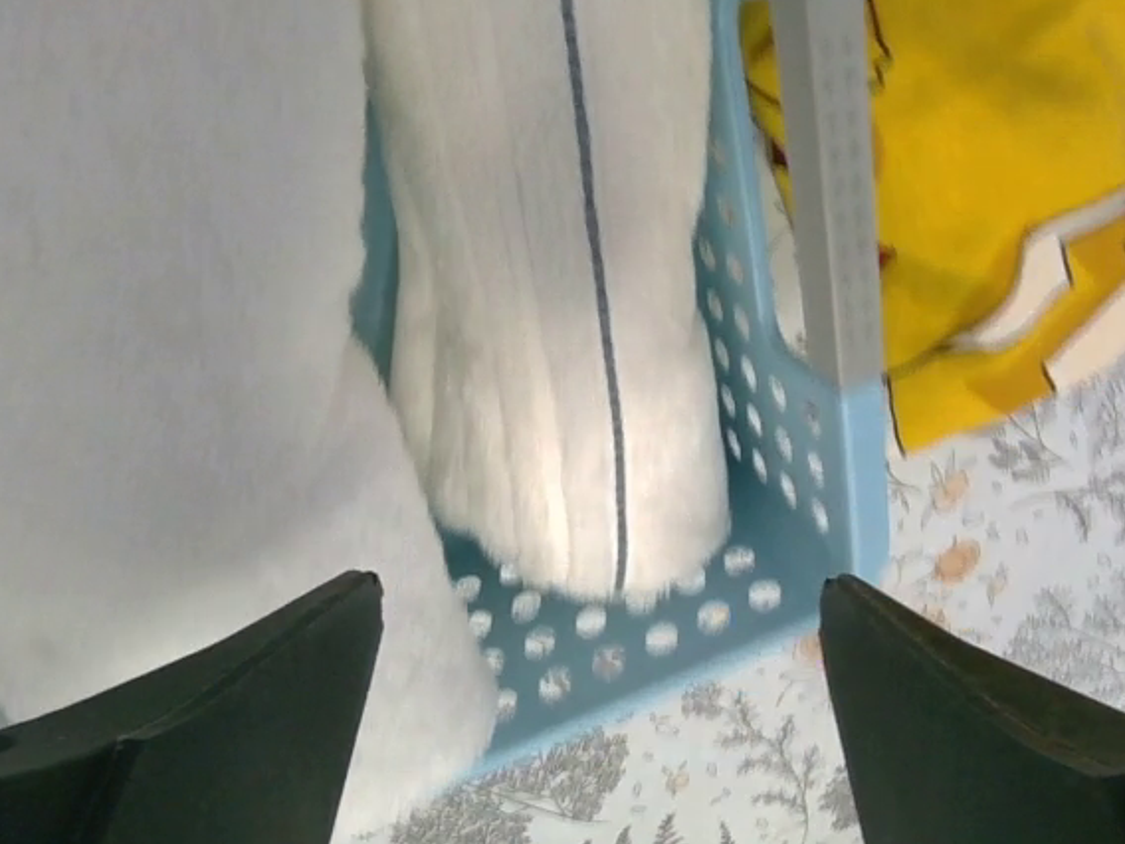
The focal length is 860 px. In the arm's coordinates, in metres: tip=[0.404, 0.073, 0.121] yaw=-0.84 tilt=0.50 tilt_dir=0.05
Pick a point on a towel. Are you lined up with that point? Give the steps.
Towel: pixel (40, 272)
Where the gripper would land: (527, 461)
Offset right in the image ≈ -0.077 m
Offset up in the image ≈ 0.055 m
Image right, in the arm's axes = (cos(yaw), sin(yaw)) = (cos(-0.84), sin(-0.84)) = (0.667, -0.745)
Image up, in the arm's axes = (-sin(yaw), cos(yaw)) = (0.745, 0.667)
Move = offset right × image right + offset up × image up = -0.077 × (0.667, -0.745) + 0.055 × (0.745, 0.667) = (-0.010, 0.094) m
Goal = tip + move = (0.404, 0.073) + (-0.010, 0.094) = (0.394, 0.167) m
Distance to move = √((-0.010)² + 0.094²) = 0.095 m
Lined up (within 0.02 m)? 0.095 ≥ 0.02, so no
